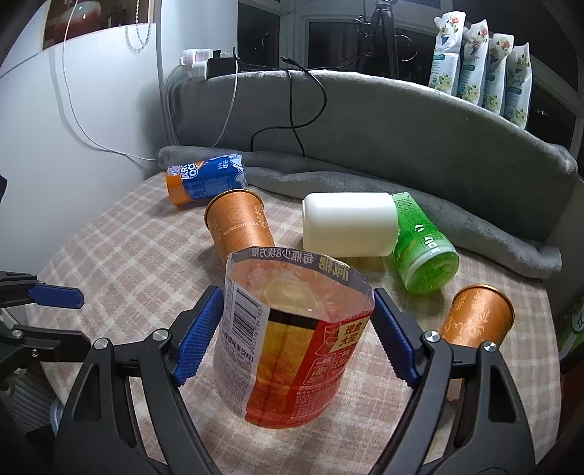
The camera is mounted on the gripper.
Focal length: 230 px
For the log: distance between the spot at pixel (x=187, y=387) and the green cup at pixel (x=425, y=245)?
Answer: about 24.1 centimetres
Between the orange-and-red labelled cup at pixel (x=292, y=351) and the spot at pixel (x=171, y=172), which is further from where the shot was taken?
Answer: the spot at pixel (x=171, y=172)
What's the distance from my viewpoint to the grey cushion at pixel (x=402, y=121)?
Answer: about 25.2 centimetres
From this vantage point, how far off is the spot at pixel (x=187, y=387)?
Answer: about 13.4 centimetres
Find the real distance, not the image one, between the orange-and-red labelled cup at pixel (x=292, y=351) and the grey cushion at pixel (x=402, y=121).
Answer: about 30.0 centimetres
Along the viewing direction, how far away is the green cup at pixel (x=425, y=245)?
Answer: about 18.3 centimetres
